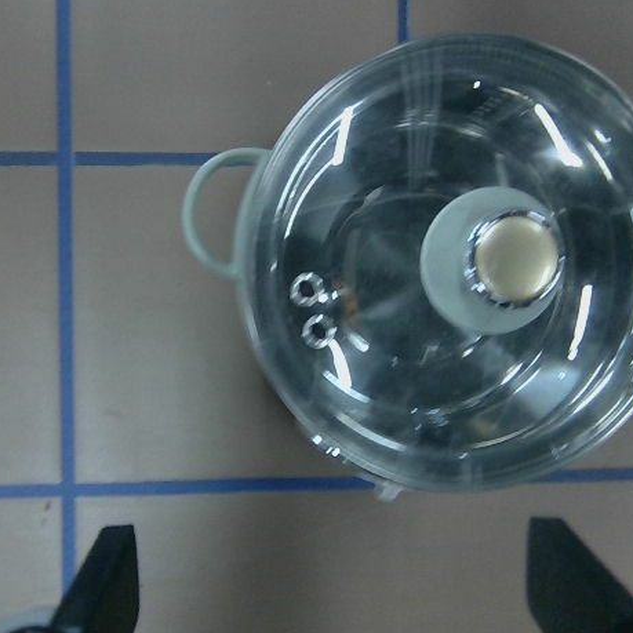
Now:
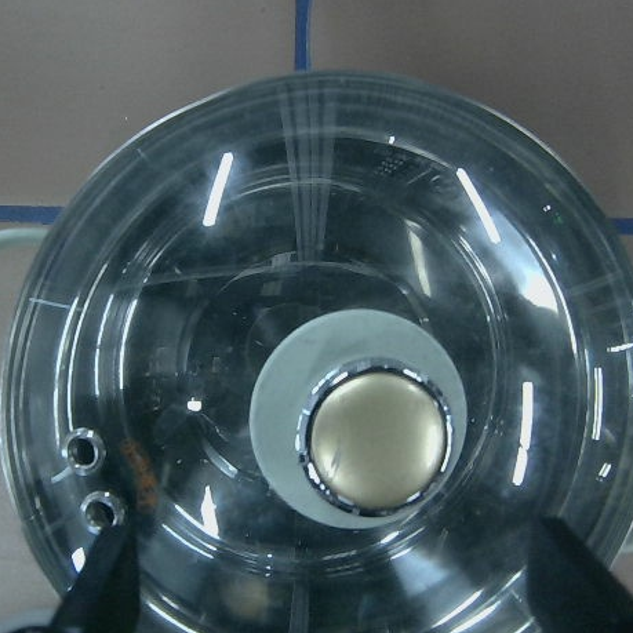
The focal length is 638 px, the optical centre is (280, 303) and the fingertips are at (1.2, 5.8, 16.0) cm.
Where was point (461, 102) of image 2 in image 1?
[548, 50]
